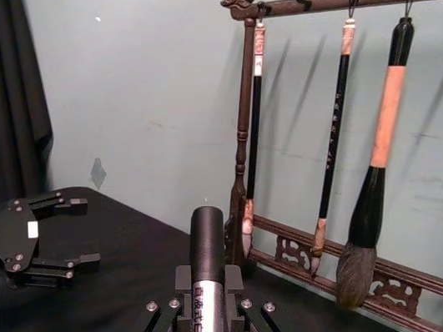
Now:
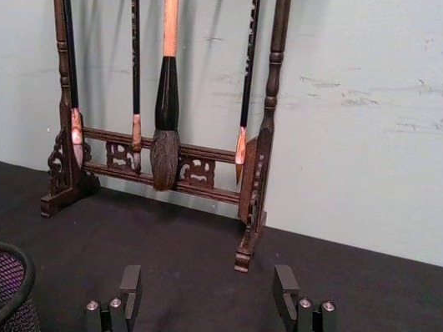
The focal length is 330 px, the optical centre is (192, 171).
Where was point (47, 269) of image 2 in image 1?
out of view
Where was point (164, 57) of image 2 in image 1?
[371, 168]
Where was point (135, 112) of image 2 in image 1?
[321, 216]
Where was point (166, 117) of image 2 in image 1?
[366, 234]
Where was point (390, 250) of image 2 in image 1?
out of view
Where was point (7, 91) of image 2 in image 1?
[171, 157]
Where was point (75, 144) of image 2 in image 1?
[245, 234]
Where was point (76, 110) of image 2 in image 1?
[250, 201]
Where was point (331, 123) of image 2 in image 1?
out of view
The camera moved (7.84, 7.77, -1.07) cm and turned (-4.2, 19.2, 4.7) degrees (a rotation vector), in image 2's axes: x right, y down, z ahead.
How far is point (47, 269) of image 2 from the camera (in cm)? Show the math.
Match in image 1: out of view, so can't triangulate
Depth ≈ 31.6 cm
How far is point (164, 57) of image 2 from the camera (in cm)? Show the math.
Match in image 1: (371, 168)
Lens distortion: small
Without the rotation = (371, 168) rotated by (4.2, -19.2, -4.7) degrees = (245, 136)
Disparity in x = 245 - 164 = 81 px
Pixels from centre = 245 - 192 = 53 px
Depth = (focal length × move right - pixels from centre × move ahead) / disparity = (330 × 7.84 - 53 × (-1.07)) / 81 = (2587.2 - (-56.71)) / 81 = 2643.91 / 81 = 32.6 cm
